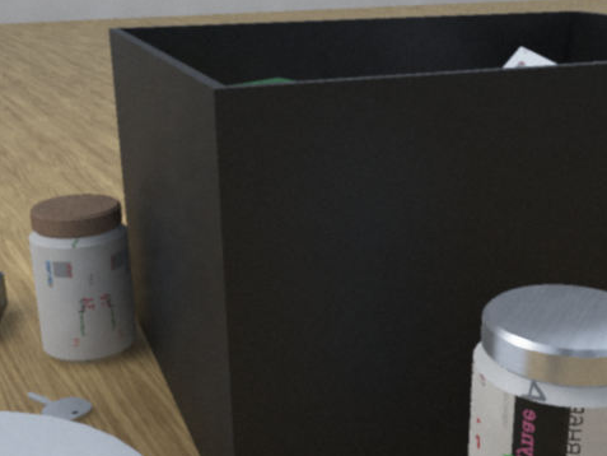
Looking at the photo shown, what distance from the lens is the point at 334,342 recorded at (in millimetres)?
409

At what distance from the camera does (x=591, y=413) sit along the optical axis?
0.974 feet

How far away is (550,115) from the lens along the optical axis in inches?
16.31

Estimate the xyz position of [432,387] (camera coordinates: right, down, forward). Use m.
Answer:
(0.065, 0.081, 0.437)

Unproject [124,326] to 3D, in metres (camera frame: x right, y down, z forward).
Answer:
(-0.125, 0.069, 0.614)

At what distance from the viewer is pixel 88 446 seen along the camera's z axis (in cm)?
47.7

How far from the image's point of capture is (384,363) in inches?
16.64

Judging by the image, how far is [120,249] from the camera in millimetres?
600

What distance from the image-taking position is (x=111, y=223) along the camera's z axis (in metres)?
0.592

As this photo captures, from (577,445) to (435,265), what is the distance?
5.25 inches

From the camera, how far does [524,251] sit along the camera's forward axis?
1.419ft

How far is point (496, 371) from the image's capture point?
31.7 centimetres

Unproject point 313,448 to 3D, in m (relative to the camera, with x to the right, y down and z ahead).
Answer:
(0.005, 0.108, 0.423)
